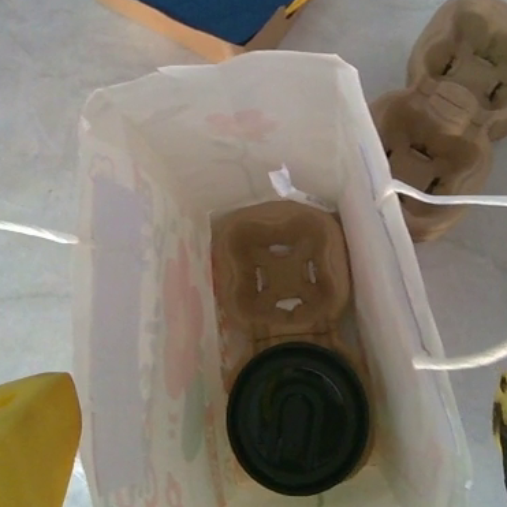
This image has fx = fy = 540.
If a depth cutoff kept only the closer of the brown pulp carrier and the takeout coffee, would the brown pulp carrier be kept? no
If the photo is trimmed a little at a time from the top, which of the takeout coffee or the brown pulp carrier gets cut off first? the brown pulp carrier
